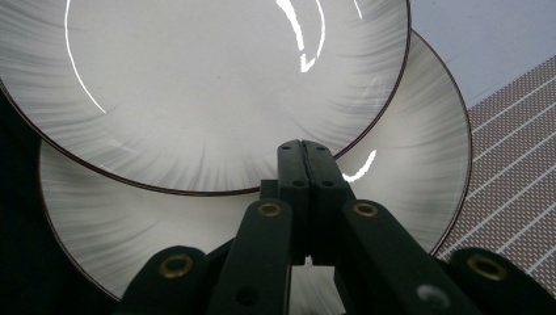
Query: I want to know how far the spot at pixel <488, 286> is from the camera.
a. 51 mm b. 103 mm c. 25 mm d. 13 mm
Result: a
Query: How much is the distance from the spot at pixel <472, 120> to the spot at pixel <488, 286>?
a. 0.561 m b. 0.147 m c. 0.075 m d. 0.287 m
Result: b
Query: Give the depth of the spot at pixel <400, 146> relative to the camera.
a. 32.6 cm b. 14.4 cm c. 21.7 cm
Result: b
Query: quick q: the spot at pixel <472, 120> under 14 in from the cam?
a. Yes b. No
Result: a
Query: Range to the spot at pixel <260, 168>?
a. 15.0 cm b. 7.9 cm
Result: a
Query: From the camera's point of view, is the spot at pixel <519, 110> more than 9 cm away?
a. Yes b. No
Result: a
